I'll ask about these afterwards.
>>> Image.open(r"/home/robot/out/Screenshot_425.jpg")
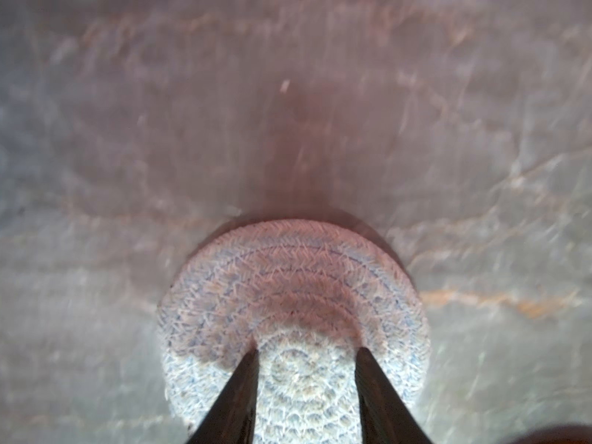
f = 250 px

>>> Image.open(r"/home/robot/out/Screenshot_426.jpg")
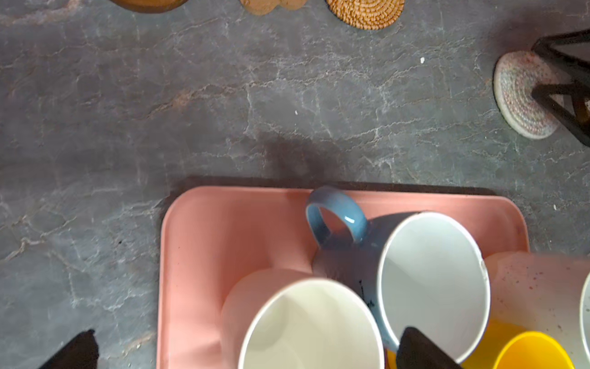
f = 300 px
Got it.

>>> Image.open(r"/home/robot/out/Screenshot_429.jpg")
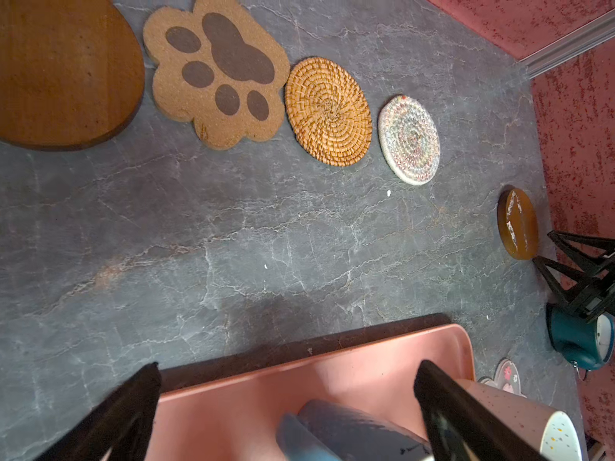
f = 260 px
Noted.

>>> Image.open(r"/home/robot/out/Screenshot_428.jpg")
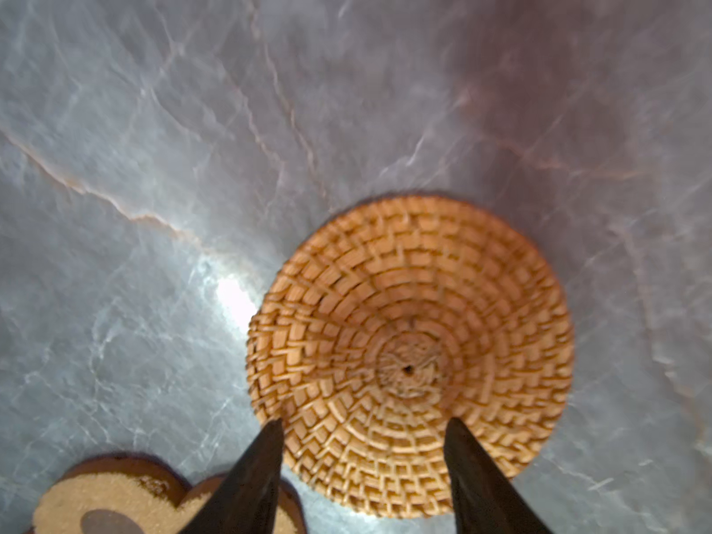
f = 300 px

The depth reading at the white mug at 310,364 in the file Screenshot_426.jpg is 9 inches.
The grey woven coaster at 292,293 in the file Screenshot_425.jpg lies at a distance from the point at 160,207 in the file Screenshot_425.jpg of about 2 inches.
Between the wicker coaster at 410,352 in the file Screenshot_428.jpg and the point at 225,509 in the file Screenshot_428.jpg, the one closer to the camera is the point at 225,509 in the file Screenshot_428.jpg.
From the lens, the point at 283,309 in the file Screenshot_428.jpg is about 4 inches away.
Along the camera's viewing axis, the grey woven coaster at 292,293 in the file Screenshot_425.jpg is 4 inches out.
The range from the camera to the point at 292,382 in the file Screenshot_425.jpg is 4 inches.
